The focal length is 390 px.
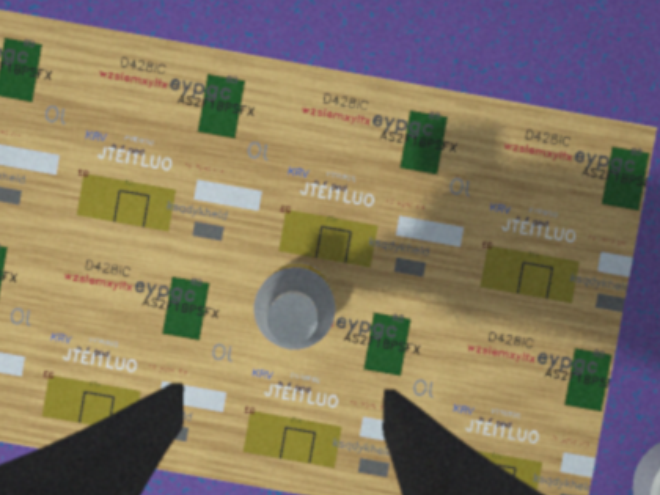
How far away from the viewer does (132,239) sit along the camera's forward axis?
0.333 m

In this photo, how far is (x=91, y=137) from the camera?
0.329 meters

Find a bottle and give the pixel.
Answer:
(294, 308)

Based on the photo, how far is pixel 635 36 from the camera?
1.170 feet

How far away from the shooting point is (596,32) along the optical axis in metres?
0.355

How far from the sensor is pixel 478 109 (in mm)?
349

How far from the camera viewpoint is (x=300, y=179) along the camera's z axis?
1.118 ft

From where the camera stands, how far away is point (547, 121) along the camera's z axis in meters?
0.353

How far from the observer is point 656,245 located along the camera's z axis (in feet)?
1.184
